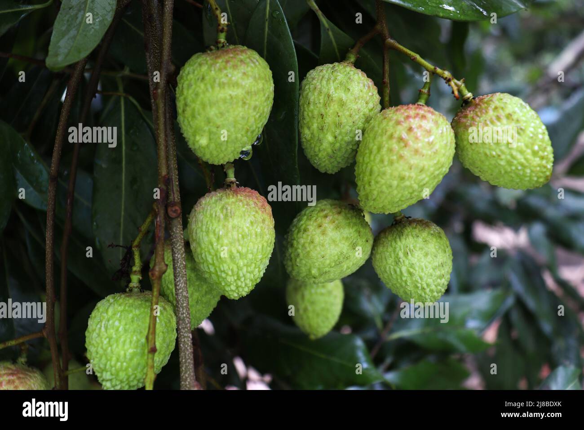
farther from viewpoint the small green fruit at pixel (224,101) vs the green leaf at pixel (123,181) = green leaf
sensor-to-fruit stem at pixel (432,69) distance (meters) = 0.257
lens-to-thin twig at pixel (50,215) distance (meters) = 0.254
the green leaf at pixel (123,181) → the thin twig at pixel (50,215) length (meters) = 0.039
